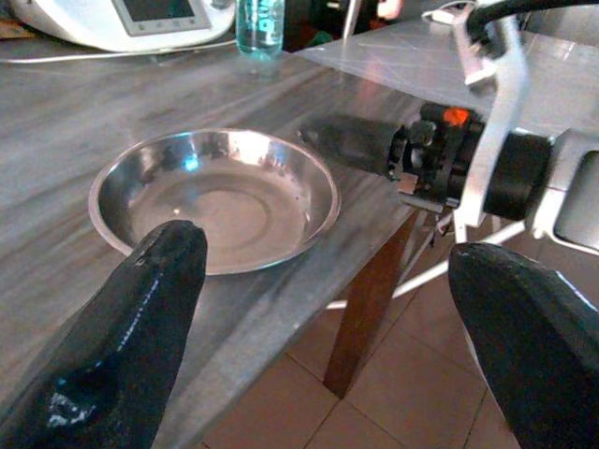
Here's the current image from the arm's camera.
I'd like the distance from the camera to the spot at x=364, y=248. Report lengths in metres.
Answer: About 0.260 metres.
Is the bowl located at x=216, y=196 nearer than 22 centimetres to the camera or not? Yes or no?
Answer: No.
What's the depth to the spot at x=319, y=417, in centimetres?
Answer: About 86.3 centimetres.
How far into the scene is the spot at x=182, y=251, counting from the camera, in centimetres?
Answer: About 8.5 centimetres.
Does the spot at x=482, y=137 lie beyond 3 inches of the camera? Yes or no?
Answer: Yes.
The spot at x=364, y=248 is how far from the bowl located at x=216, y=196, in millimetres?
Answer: About 114 millimetres.
